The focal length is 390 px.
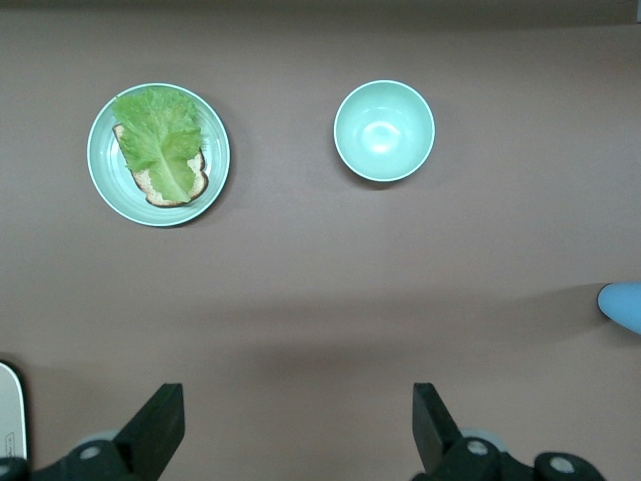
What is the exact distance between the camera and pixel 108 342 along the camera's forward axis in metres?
0.579

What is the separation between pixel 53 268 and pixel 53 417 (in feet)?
0.747

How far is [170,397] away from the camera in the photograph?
0.453ft

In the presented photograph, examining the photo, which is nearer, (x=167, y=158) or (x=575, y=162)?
(x=167, y=158)

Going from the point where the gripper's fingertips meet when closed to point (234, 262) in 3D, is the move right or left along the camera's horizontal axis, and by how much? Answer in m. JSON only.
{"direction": "left", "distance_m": 0.121}

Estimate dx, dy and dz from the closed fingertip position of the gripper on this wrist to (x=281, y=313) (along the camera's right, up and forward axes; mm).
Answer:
(-52, -39, 416)

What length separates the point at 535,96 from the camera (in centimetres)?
56.8

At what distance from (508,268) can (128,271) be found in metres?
0.567

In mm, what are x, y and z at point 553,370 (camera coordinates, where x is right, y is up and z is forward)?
(353, -193, 591)

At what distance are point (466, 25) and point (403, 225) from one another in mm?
306

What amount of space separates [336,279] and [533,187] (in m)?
0.324

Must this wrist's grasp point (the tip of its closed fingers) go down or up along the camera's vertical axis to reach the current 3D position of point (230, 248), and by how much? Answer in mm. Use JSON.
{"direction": "up", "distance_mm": 58}

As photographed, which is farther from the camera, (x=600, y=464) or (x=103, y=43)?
(x=600, y=464)

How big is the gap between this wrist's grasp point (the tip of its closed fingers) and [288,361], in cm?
43.6

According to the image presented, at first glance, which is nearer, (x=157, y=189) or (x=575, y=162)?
(x=157, y=189)

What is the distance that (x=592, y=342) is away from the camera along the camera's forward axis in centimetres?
59.0

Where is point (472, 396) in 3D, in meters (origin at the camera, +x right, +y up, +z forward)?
(0.228, -0.232, 0.591)

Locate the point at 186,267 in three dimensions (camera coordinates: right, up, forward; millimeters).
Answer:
(-203, -33, 574)

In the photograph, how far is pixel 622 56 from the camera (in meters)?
0.567

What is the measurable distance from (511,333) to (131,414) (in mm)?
590

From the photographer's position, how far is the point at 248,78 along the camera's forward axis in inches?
22.11

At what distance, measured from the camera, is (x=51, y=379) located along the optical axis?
22.85 inches

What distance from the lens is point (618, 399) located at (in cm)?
59.5

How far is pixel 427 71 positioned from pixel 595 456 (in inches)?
25.33

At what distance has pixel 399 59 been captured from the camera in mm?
563
